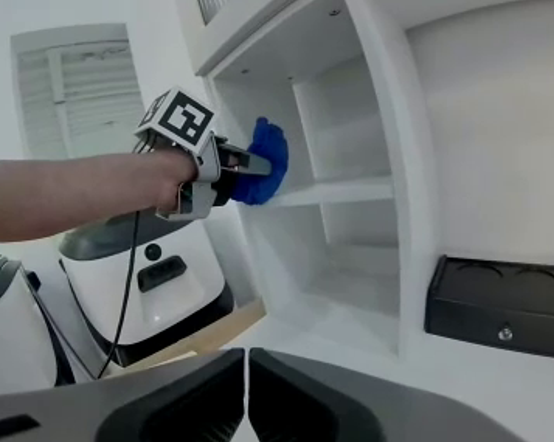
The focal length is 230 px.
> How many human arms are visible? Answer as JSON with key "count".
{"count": 1}
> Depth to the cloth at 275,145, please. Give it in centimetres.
37.1 centimetres or so.
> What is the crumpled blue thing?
A cloth
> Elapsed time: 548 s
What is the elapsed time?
The elapsed time is 548 seconds.
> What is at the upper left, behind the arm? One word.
Window
